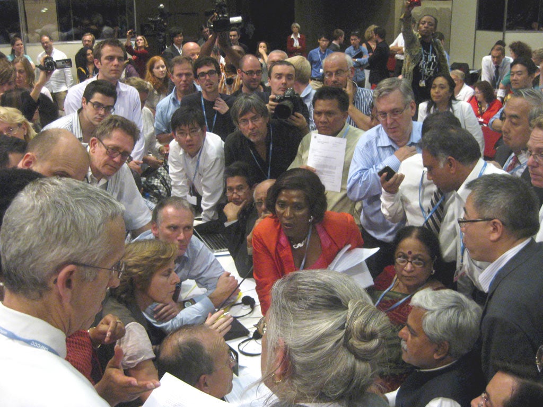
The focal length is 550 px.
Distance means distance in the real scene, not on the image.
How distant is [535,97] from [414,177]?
3.10 feet

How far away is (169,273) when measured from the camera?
2.22 metres

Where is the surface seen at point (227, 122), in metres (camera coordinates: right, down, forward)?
(-0.35, -0.65, 4.39)

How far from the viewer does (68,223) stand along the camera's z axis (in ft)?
3.48

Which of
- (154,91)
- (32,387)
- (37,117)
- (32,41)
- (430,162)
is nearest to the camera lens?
(32,387)

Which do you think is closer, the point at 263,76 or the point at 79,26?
the point at 263,76

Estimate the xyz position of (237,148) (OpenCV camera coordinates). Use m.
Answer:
(-0.23, -0.37, 3.69)

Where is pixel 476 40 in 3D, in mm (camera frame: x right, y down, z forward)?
(4047, -3222, 10812)

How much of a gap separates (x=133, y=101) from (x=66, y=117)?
867 millimetres

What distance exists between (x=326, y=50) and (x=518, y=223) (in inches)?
317

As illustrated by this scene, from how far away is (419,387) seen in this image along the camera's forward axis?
197 cm

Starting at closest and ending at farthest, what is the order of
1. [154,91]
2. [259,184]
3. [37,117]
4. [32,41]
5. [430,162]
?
[430,162]
[259,184]
[37,117]
[154,91]
[32,41]

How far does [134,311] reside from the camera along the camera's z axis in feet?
6.87

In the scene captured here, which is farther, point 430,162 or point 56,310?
point 430,162

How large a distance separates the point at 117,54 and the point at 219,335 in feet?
10.1

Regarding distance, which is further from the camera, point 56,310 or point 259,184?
point 259,184

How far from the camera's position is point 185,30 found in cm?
1366

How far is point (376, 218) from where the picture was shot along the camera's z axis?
119 inches

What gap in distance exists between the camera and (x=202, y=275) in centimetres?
279

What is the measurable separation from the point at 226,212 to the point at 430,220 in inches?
55.4

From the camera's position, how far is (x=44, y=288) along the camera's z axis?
1.05 meters

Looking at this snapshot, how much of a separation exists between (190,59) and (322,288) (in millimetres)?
4079

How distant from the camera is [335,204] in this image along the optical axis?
317cm
